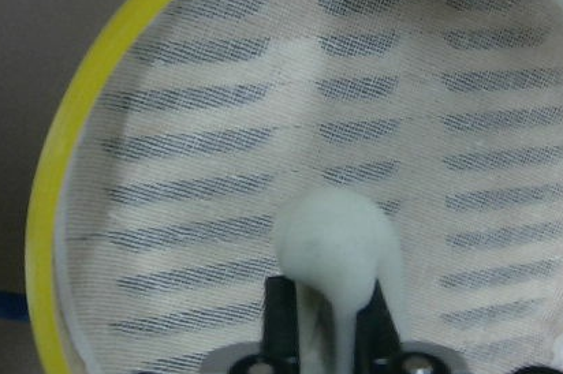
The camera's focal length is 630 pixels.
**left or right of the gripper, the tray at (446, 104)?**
right

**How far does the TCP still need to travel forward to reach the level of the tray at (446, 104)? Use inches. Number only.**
3.0

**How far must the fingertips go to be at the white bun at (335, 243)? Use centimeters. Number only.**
1.9

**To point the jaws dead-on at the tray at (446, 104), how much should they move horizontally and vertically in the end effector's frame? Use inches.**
2.0 right; 1.8 up

